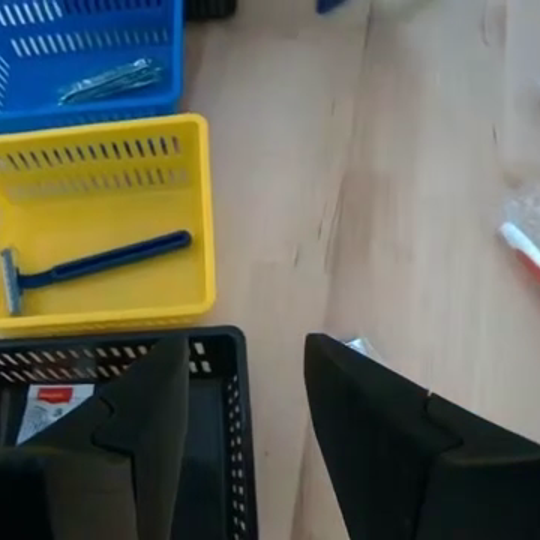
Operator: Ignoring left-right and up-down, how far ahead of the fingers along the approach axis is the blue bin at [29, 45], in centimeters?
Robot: about 29.9 centimeters
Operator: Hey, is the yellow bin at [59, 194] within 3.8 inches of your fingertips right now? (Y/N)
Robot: N
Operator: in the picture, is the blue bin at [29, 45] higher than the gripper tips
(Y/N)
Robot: Y
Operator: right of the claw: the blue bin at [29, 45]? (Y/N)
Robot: N
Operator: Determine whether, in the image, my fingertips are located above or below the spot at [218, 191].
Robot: below
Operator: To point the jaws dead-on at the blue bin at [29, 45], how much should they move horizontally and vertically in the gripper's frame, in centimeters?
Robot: left 14.2 centimeters and up 9.3 centimeters
